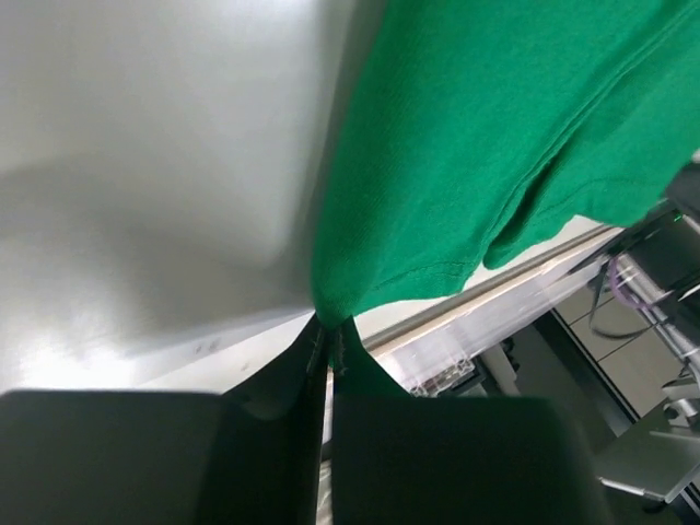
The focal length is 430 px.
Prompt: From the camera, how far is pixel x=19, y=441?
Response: I'd say 0.032 m.

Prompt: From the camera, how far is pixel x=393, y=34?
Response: I'd say 0.067 m.

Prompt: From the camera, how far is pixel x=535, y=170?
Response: I'd say 0.139 m.

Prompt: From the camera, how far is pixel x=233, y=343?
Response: I'd say 0.144 m.

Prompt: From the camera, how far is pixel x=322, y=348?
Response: I'd say 0.107 m.

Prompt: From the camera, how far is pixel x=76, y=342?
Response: I'd say 0.094 m.

